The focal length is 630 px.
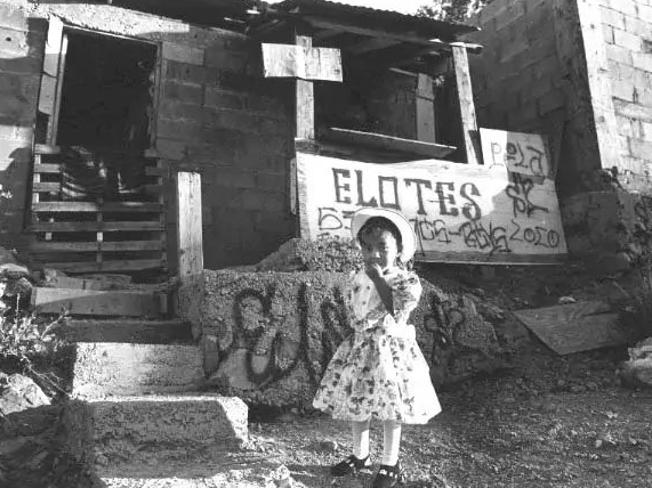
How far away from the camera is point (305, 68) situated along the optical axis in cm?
645

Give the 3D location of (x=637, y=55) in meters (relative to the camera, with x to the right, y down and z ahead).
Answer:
(3.65, -2.21, 7.29)

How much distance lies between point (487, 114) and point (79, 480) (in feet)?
22.6

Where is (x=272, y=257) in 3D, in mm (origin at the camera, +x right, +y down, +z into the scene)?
(-450, 110, 5330)

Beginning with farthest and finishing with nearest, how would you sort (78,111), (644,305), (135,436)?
(78,111), (644,305), (135,436)

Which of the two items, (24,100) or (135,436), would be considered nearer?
(135,436)

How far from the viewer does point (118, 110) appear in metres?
9.55

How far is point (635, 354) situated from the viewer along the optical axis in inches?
189

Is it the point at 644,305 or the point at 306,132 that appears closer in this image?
the point at 644,305

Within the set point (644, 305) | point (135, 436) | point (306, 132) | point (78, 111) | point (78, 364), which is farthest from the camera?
point (78, 111)

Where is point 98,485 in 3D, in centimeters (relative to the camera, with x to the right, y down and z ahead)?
(-94, 100, 264)

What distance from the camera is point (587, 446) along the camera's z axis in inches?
139

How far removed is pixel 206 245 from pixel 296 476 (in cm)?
422

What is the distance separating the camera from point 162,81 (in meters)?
6.88

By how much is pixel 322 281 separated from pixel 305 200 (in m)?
1.73

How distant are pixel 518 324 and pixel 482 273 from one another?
47.2 inches

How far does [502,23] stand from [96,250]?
5.74 metres

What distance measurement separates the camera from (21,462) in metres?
3.27

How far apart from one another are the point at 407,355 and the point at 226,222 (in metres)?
4.39

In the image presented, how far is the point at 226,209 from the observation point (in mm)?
6927

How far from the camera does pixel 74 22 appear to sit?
6.56m

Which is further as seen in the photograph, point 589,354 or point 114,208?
point 114,208

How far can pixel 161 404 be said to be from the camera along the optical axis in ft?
9.98
